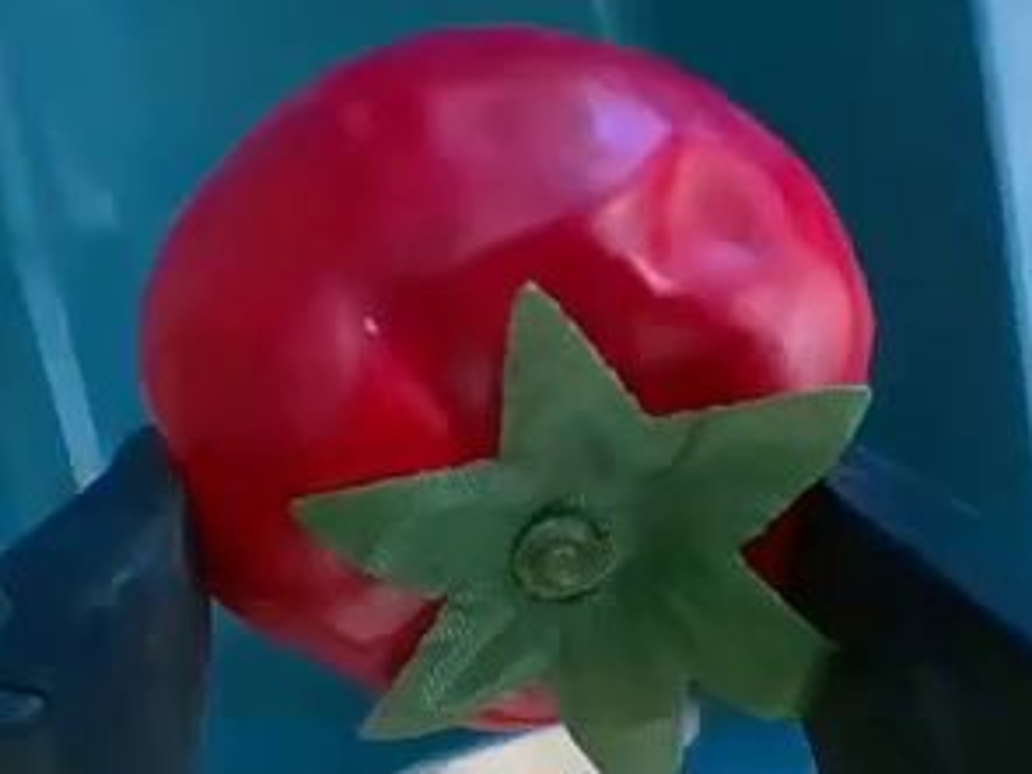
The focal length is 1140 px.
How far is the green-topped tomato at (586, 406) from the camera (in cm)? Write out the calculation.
Real span: about 5.4 cm
Opposite edges: (146, 337), (841, 447)
Span in the image = sqrt((841 - 146)^2 + (447 - 337)^2) = 704 px
Depth = focal length * real span / span in the image = 1140 * 5.4 / 704 = 8.7 cm
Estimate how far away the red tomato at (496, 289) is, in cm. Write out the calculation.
Real span: about 5.3 cm
Opposite edges: (189, 487), (754, 124)
Span in the image = sqrt((754 - 189)^2 + (487 - 124)^2) = 672 px
Depth = focal length * real span / span in the image = 1140 * 5.3 / 672 = 9.0 cm
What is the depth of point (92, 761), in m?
0.06
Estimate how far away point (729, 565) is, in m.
0.09
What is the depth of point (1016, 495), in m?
0.15
